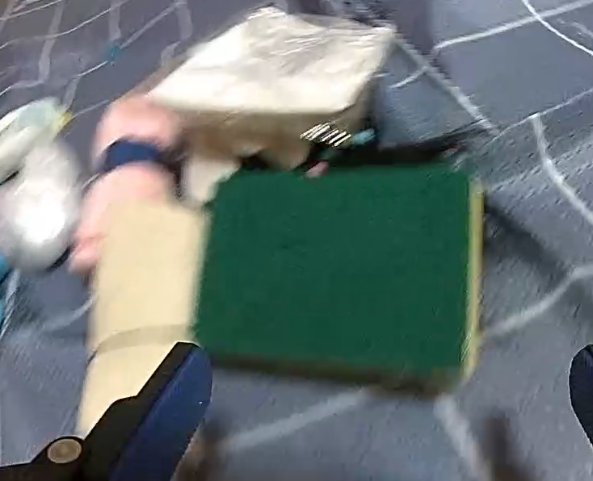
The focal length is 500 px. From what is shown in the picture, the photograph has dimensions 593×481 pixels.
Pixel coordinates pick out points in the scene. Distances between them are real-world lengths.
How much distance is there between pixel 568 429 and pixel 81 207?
26.0cm

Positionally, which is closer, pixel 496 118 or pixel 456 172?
pixel 456 172

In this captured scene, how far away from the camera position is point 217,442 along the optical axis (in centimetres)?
17.4

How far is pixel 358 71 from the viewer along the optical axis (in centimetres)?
22.9

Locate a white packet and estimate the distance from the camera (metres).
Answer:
(273,76), 0.232 metres

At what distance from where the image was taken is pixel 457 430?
152mm

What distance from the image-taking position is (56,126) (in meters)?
0.377

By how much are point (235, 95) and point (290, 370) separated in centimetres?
12.4

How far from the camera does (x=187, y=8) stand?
0.491 m

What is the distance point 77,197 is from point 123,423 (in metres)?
0.213

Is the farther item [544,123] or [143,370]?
[544,123]

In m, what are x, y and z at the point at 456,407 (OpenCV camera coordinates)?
(0.053, 0.058, 0.157)

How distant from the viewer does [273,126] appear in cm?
23.1

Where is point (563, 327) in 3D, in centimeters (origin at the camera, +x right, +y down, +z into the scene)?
(9.5, 3.3, 16.0)

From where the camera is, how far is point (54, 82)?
20.88 inches

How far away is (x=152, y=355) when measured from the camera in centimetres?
16.9

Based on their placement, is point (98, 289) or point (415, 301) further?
point (98, 289)

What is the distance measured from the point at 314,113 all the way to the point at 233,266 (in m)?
0.075
